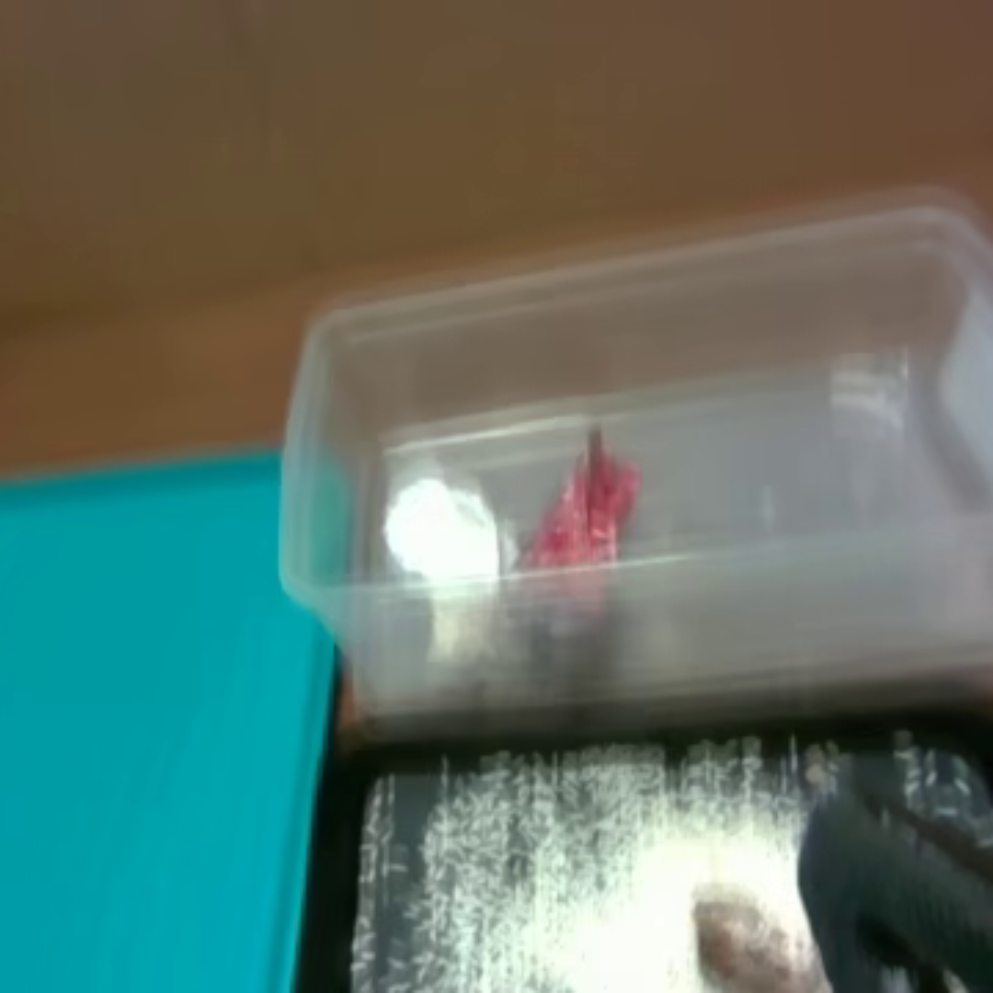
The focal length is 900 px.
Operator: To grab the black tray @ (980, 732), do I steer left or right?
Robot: Right.
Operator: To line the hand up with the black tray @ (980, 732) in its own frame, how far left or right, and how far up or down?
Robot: 0.240 metres right, 0.160 metres down.
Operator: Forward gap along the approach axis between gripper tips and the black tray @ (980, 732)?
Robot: Around 0.209 metres.
